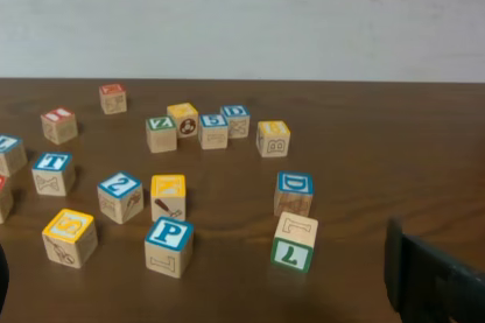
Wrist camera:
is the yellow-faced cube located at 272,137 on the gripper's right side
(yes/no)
Yes.

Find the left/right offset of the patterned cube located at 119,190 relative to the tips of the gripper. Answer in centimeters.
7 centimeters to the left.

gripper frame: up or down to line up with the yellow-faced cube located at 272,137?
Down.

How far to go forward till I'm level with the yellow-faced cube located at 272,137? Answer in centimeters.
32 centimeters.

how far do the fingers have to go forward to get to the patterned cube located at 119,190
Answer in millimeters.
211 millimeters.

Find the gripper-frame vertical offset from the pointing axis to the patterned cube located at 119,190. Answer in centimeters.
11 centimeters down.

